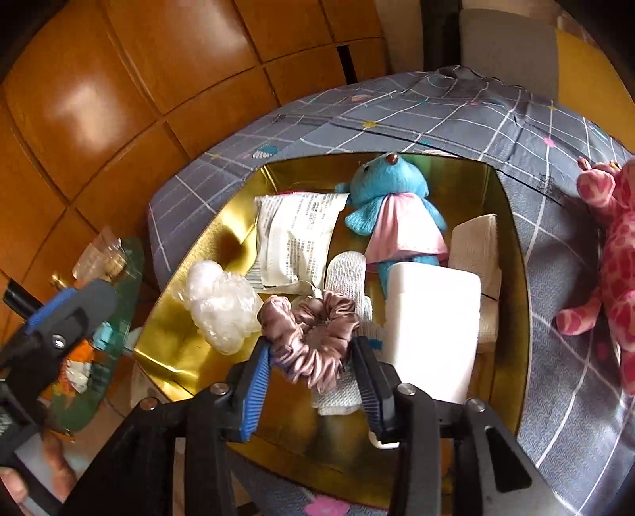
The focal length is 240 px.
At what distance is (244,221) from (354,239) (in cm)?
14.0

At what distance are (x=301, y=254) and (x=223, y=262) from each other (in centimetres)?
11.8

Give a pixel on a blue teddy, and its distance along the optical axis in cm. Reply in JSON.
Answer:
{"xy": [388, 199], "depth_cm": 18.5}

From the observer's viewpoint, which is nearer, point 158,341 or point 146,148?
point 158,341

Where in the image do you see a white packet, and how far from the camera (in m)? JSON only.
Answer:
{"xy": [298, 238], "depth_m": 0.183}

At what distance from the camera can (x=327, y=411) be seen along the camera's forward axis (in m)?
0.119

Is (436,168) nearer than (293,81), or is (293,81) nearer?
(436,168)

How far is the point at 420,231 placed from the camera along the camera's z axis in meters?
0.171

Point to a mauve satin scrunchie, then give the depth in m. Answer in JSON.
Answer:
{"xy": [314, 337], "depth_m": 0.127}

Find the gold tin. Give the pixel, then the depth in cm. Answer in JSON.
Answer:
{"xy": [511, 238], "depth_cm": 12.8}

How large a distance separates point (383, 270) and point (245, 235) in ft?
0.582

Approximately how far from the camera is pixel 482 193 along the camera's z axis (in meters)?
0.193

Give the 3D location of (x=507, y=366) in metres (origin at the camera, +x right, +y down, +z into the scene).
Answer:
(0.115, 0.052, 0.102)

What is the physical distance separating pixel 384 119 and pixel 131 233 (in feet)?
2.553

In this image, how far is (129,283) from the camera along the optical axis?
343 millimetres

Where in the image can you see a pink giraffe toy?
(610, 258)

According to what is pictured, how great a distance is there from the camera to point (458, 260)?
162 mm

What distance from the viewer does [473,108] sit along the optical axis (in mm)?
320

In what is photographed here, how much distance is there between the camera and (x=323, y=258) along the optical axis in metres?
0.187

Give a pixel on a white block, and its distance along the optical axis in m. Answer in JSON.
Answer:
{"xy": [432, 322], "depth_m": 0.112}

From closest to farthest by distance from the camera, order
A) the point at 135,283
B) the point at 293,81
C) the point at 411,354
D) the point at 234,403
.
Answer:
the point at 234,403 < the point at 411,354 < the point at 135,283 < the point at 293,81

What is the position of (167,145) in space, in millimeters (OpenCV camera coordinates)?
(-439, -400, 566)

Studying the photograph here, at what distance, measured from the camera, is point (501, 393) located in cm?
9.7
